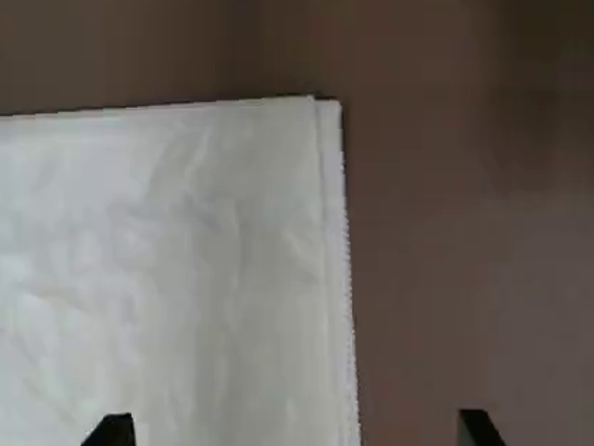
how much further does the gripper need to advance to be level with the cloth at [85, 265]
36.8 centimetres
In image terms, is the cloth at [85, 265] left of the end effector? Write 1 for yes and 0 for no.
1
